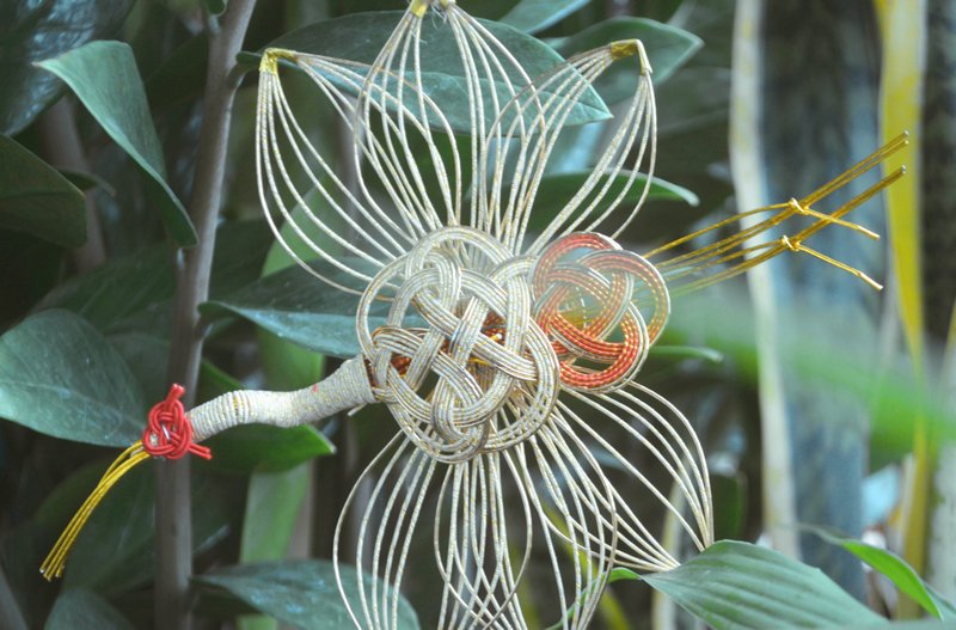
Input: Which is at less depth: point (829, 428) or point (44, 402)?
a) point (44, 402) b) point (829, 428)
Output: a)
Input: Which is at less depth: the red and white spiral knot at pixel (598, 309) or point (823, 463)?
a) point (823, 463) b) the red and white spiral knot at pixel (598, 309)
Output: b)
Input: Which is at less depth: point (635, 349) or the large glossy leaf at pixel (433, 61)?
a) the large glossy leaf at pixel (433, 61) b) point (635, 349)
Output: b)
